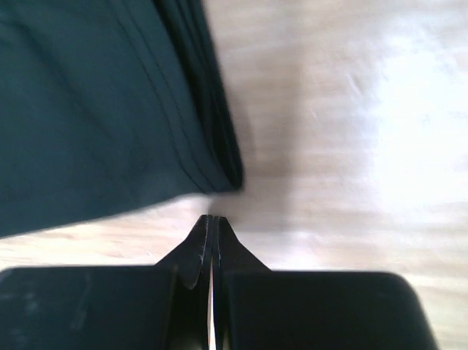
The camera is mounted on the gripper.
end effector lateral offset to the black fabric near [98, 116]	5.2cm left.
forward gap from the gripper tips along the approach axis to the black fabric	3.1cm.
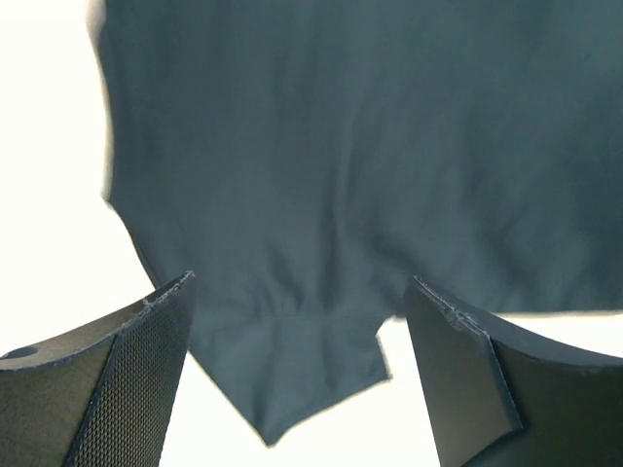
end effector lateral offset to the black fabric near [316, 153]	0.8cm right.
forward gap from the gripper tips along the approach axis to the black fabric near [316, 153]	16.5cm.
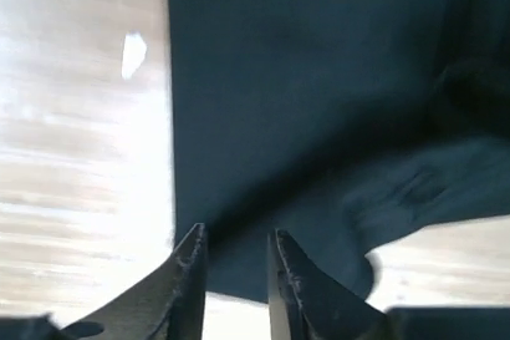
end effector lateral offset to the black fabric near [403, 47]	7.3cm right.
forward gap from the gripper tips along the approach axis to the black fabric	10.3cm.
